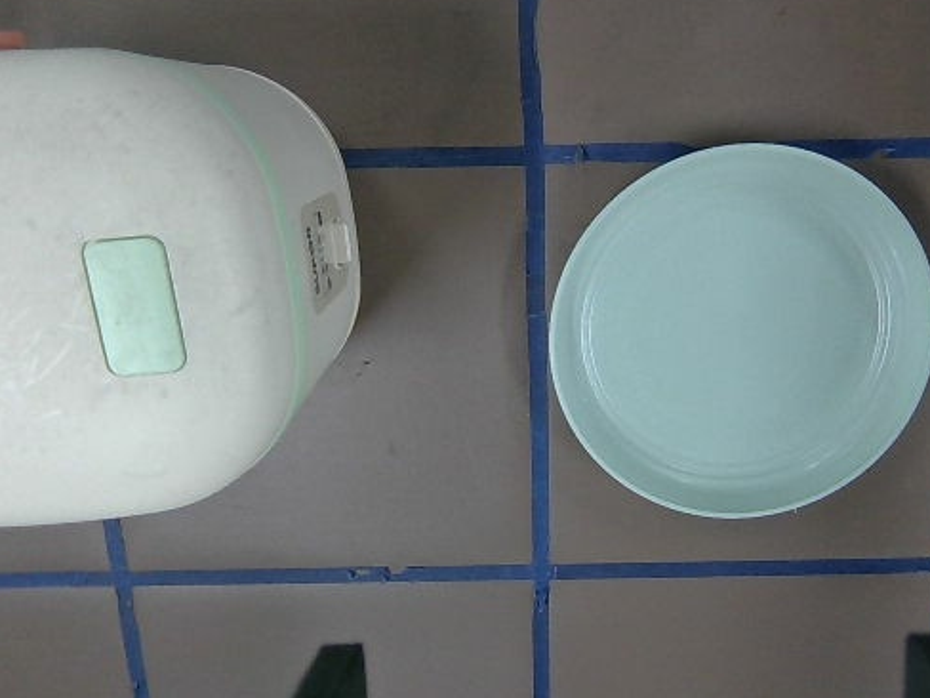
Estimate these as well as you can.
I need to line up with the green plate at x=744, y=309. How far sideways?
Right: 3.2 in.

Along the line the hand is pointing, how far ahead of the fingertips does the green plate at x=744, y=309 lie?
12.3 in.

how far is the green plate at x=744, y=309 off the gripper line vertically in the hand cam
Up: 1.7 in.

